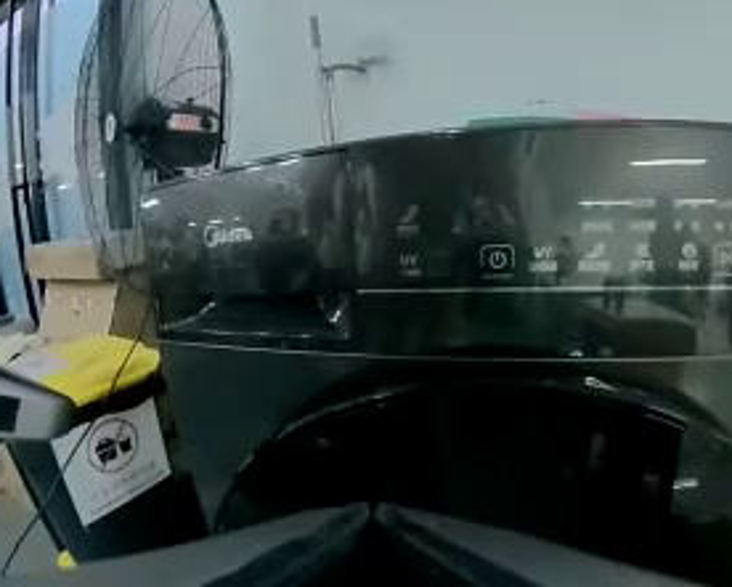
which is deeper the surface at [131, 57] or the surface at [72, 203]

surface at [72, 203]

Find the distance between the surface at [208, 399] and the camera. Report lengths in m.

0.33

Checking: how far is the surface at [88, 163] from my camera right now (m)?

1.75

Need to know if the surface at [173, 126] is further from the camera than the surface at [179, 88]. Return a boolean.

false

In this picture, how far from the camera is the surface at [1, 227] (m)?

2.10

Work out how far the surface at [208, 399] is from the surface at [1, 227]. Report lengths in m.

2.92

